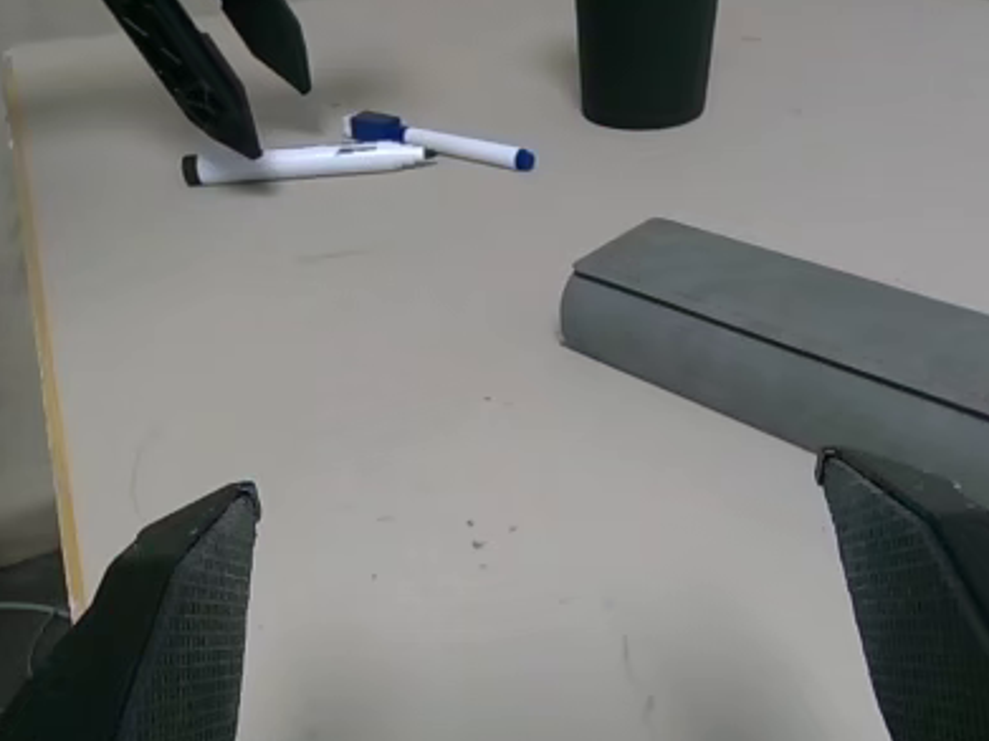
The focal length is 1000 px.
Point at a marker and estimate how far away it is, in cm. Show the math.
Location: (373, 155)
Edges: (183, 171), (427, 153)
Span in pixels = sqrt((427 - 183)**2 + (171 - 153)**2) = 245 px
Physical span ~ 10.5 cm
Depth = focal length * physical span / span in pixels = 1000 * 10.5 / 245 = 42.9 cm
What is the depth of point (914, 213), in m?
0.369
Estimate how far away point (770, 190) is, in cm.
39.2
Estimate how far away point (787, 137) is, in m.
0.433
